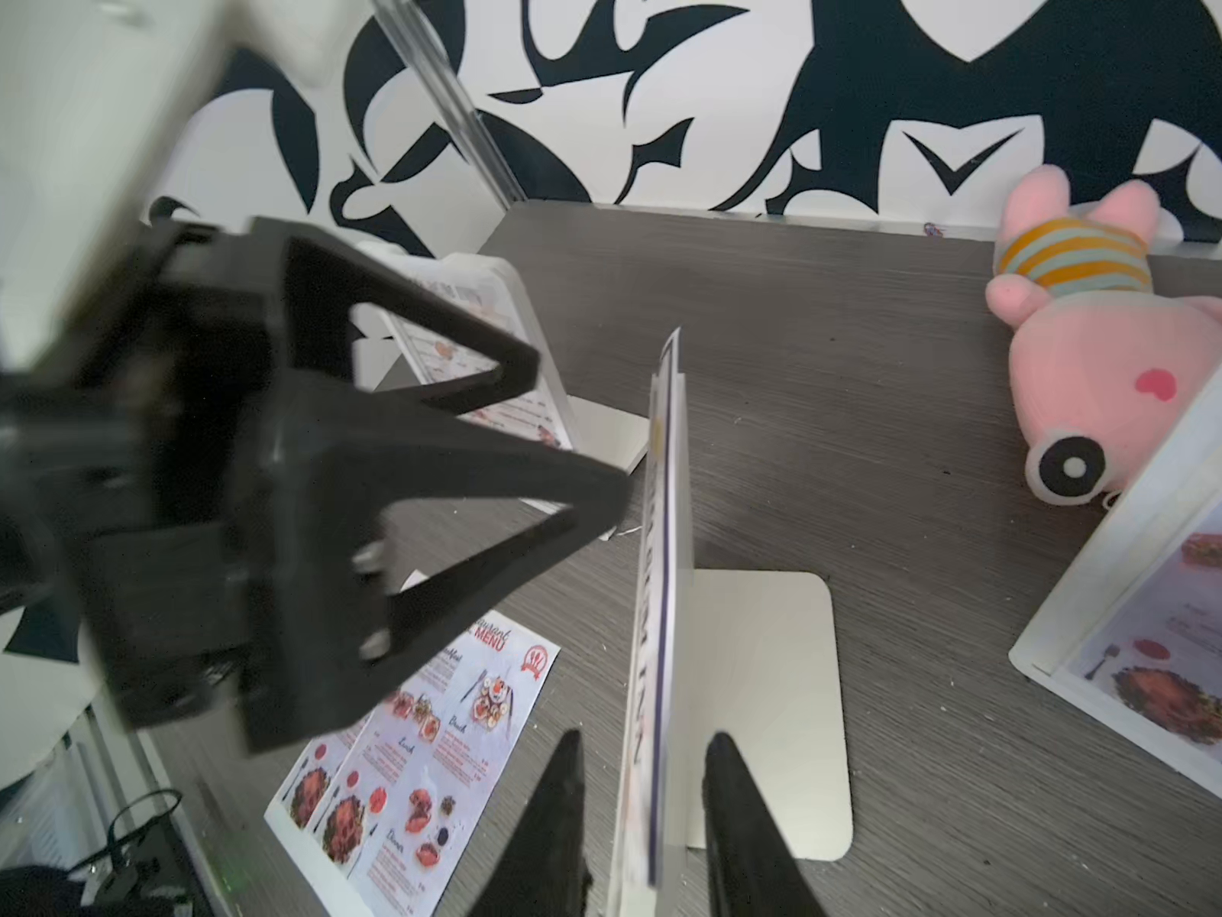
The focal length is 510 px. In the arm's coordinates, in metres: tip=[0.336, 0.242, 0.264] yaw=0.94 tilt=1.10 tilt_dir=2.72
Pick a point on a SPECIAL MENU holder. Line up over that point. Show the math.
SPECIAL MENU holder: at (777, 704)
Where the gripper would land: (826, 810)
Offset right in the picture: about -0.021 m
Offset up in the picture: about 0.050 m
Picture right, in the arm's axes = (cos(yaw), sin(yaw)) = (cos(0.94), sin(0.94)) = (0.590, 0.808)
Picture up, in the arm's axes = (-sin(yaw), cos(yaw)) = (-0.808, 0.590)
Move = offset right * picture right + offset up * picture up = -0.021 * (0.590, 0.808) + 0.050 * (-0.808, 0.590) = (-0.053, 0.013) m
Target = tip + move = (0.336, 0.242) + (-0.053, 0.013) = (0.283, 0.255) m
Distance to move = sqrt((-0.053)^2 + 0.013^2) = 0.055 m
Lined up before moving (within 0.02 m)? 0.055 >= 0.02, so no
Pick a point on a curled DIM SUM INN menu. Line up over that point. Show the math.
Curled DIM SUM INN menu: at (376, 810)
Where the gripper would land: (826, 810)
Offset right in the picture: about -0.321 m
Offset up in the picture: about -0.001 m
Picture right, in the arm's axes = (cos(yaw), sin(yaw)) = (cos(0.94), sin(0.94)) = (0.590, 0.808)
Picture up, in the arm's axes = (-sin(yaw), cos(yaw)) = (-0.808, 0.590)
Move = offset right * picture right + offset up * picture up = -0.321 * (0.590, 0.808) + (-0.001) * (-0.808, 0.590) = (-0.189, -0.260) m
Target = tip + move = (0.336, 0.242) + (-0.189, -0.260) = (0.147, -0.018) m
Distance to move = sqrt((-0.189)^2 + (-0.260)^2) = 0.321 m
Lined up before moving (within 0.02 m)? 0.321 >= 0.02, so no
